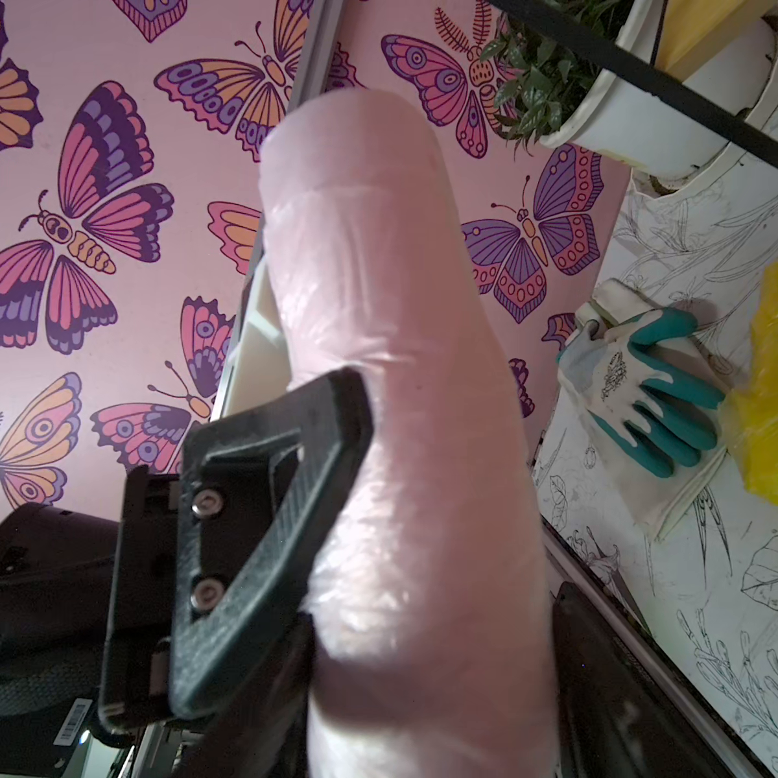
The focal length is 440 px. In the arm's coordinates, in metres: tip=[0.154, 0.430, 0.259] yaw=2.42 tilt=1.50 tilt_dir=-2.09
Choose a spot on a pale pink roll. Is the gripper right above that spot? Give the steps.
Pale pink roll: at (426, 603)
Spot straight below the gripper: (437, 631)
Error right in the image ~ 0.026 m (measured in the arm's xy plane; from this camera angle, the point appears left of the landing spot)
Error up in the image ~ -0.008 m (measured in the arm's xy plane; from this camera angle, the point appears above the landing spot)
Image right, in the arm's axes = (cos(yaw), sin(yaw)) = (cos(2.42), sin(2.42)) = (-0.751, 0.661)
Image up, in the arm's axes = (-sin(yaw), cos(yaw)) = (-0.661, -0.751)
Move = error right * image right + error up * image up = 0.026 * (-0.751, 0.661) + (-0.008) * (-0.661, -0.751) = (-0.014, 0.023) m
Goal = tip + move = (0.154, 0.430) + (-0.014, 0.023) = (0.140, 0.453) m
Length of the move = sqrt((-0.014)**2 + 0.023**2) = 0.027 m
Lined up (within 0.02 m)? 0.027 >= 0.02, so no
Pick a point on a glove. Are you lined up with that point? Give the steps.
Glove: at (638, 393)
Spot straight below the gripper: (437, 631)
Error right in the image ~ -0.073 m (measured in the arm's xy plane; from this camera angle, the point appears right of the landing spot)
Error up in the image ~ 0.245 m
Image right, in the arm's axes = (cos(yaw), sin(yaw)) = (cos(2.42), sin(2.42)) = (-0.751, 0.661)
Image up, in the arm's axes = (-sin(yaw), cos(yaw)) = (-0.661, -0.751)
Move = error right * image right + error up * image up = -0.073 * (-0.751, 0.661) + 0.245 * (-0.661, -0.751) = (-0.107, -0.232) m
Goal = tip + move = (0.154, 0.430) + (-0.107, -0.232) = (0.047, 0.198) m
Length of the move = sqrt((-0.107)**2 + (-0.232)**2) = 0.255 m
Lined up (within 0.02 m)? 0.255 >= 0.02, so no
